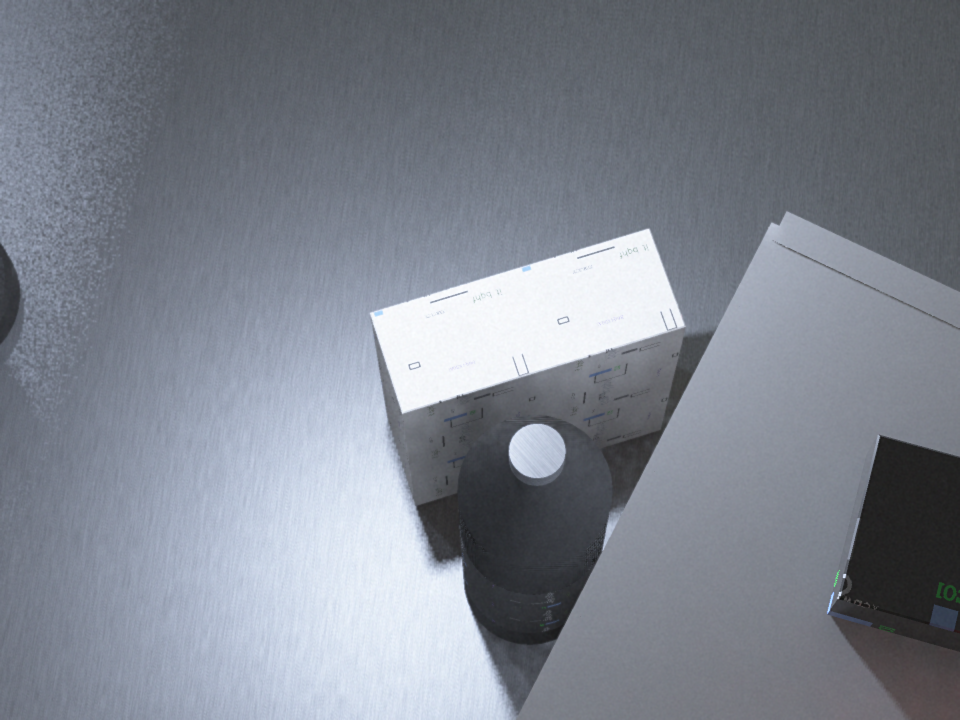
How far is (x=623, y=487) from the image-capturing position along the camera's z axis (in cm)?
149.1

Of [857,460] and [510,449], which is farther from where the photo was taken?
[510,449]

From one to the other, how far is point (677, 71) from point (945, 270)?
0.782 feet

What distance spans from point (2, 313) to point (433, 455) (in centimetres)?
32.9

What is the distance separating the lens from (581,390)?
135.5cm

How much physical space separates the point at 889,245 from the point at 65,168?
0.584 m

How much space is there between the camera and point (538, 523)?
121.3 cm

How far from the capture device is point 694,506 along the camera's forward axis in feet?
2.856

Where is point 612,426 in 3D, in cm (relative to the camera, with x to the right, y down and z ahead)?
(8.7, 4.4, 145.6)

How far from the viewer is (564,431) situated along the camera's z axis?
48.71 inches

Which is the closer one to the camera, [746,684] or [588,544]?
[746,684]

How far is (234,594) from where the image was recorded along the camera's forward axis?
1.469 metres

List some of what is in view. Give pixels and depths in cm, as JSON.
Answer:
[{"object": "box", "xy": [530, 355], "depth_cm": 129.4}]

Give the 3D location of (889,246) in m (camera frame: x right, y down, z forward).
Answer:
(0.286, -0.079, 1.544)

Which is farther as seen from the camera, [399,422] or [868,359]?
[399,422]

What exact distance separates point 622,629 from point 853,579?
0.091m

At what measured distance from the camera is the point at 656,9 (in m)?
1.604

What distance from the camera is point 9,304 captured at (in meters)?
1.506
